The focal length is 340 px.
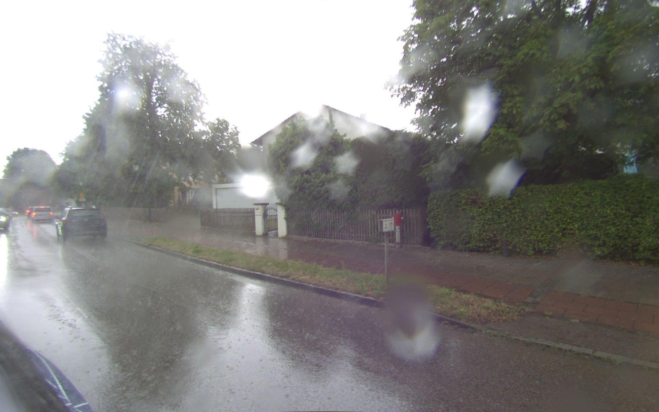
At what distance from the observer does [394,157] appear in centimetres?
977

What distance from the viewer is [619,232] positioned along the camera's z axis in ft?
21.9

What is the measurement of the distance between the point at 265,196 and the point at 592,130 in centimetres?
2116

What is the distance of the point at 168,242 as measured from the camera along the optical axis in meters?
13.1

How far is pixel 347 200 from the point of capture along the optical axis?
437 inches

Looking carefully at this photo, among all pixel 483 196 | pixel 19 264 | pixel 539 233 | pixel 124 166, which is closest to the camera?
pixel 539 233

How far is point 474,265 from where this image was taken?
284 inches

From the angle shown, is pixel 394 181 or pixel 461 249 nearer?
pixel 461 249

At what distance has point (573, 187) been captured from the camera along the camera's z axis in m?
7.15

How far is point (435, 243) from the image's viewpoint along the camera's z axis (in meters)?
9.48

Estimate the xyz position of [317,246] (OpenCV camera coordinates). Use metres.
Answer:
(-0.23, 1.36, 11.55)

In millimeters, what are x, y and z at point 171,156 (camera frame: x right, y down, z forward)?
(-13025, -4024, 29214)

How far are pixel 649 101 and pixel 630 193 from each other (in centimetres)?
250

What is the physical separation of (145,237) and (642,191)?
702 inches

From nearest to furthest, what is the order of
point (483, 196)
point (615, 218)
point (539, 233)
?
point (615, 218) → point (539, 233) → point (483, 196)

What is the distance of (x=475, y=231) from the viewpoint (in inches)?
333

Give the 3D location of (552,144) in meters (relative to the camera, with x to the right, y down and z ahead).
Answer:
(4.71, -1.21, 7.09)

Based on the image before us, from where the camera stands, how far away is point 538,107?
6.29 metres

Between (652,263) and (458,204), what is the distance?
3734 mm

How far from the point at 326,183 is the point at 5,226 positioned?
25.6 metres

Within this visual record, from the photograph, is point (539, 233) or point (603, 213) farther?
point (539, 233)

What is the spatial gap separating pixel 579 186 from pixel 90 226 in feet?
57.5

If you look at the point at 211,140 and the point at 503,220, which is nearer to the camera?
the point at 503,220
